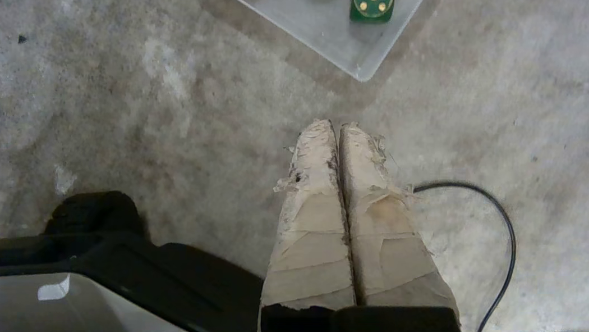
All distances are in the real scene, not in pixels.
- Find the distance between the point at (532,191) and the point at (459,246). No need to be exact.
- 0.13 m
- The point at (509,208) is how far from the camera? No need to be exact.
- About 0.52 m from the camera.
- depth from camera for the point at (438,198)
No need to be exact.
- Estimated at 0.52 m.
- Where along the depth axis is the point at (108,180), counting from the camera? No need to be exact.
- I'd estimate 0.56 m.
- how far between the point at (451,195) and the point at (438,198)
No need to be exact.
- approx 0.02 m
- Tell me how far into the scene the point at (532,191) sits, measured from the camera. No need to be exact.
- It's roughly 0.51 m from the lens.
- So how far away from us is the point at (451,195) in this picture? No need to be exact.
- Close to 0.52 m.
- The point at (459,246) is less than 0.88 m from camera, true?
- Yes
